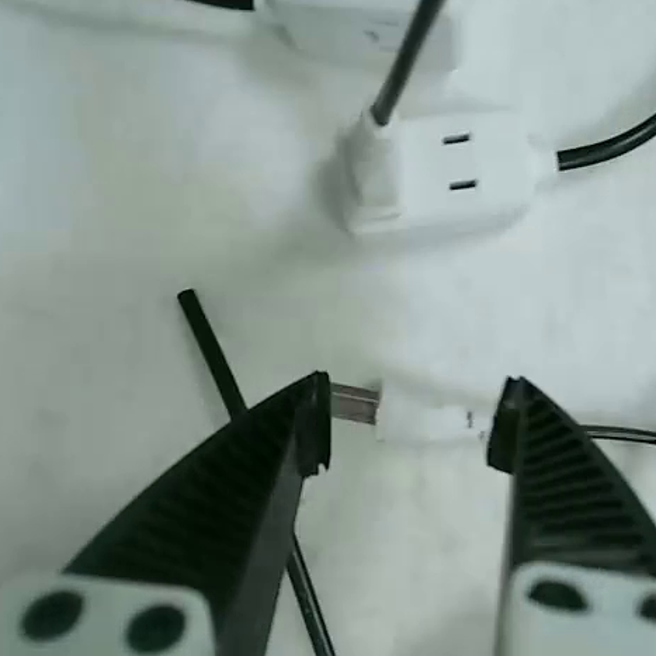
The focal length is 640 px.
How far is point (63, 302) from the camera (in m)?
0.198
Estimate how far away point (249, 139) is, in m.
0.193
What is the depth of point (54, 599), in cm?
7.4
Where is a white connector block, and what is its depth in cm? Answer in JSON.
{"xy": [461, 172], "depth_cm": 16.4}
